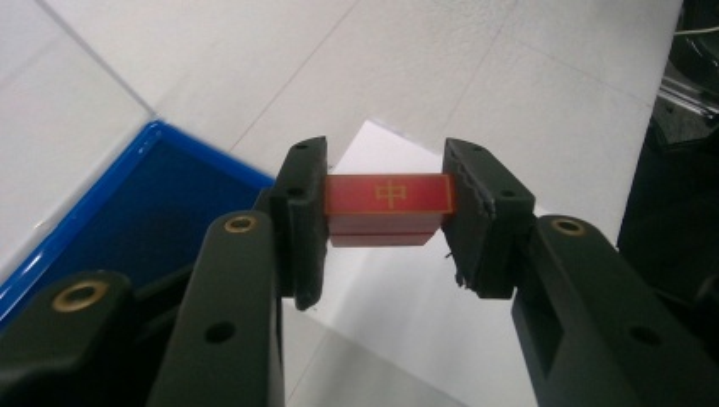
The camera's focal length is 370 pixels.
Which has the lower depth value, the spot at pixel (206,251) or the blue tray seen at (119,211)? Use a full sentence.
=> For the spot at pixel (206,251) versus the blue tray seen at (119,211), closer to the camera is the spot at pixel (206,251).
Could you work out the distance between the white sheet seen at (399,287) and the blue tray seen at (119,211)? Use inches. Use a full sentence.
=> The 3D distance between the white sheet seen at (399,287) and the blue tray seen at (119,211) comes to 5.2 in.
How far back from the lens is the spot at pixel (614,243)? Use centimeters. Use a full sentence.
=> The spot at pixel (614,243) is at a depth of 19.2 cm.
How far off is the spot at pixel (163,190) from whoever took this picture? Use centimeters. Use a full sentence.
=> Along the camera's viewing axis, the spot at pixel (163,190) is 16.8 cm out.
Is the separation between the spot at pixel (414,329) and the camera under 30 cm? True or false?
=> True
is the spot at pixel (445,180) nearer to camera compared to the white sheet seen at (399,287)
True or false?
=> True
